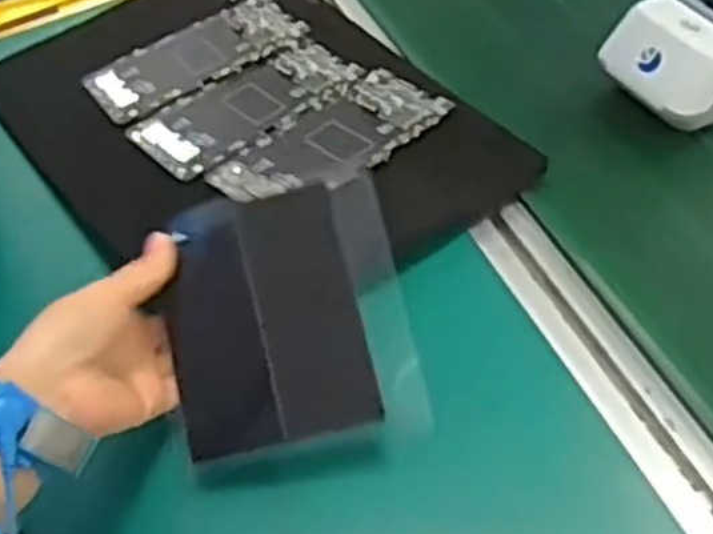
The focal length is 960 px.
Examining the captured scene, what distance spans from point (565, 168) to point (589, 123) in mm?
45

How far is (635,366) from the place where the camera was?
517 millimetres

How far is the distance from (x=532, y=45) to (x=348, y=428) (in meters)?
0.355

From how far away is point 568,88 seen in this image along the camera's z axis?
66.2cm

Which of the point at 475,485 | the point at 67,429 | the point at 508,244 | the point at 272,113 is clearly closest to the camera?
the point at 67,429

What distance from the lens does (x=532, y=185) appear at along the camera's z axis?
604 mm

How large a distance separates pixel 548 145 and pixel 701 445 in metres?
0.218

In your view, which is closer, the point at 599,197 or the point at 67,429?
the point at 67,429

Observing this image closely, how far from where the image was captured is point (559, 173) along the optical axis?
61.0cm

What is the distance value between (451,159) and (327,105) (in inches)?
3.69

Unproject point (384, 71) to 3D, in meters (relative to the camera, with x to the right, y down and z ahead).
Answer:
(0.018, -0.133, 0.667)

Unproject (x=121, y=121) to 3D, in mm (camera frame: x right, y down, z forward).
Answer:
(-161, -99, 653)

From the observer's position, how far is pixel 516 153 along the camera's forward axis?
616 mm

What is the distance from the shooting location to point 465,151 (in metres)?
0.615

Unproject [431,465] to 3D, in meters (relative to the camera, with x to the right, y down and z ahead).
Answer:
(0.036, 0.097, 0.465)

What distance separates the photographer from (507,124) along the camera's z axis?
24.88 inches

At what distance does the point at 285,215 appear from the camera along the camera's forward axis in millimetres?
482

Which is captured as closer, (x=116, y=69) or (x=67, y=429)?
(x=67, y=429)

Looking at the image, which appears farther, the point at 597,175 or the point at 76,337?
the point at 597,175

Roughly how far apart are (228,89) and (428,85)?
0.448 feet

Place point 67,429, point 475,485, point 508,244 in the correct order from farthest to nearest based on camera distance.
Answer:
point 508,244 → point 475,485 → point 67,429

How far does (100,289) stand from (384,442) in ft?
0.523

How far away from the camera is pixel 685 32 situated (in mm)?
615
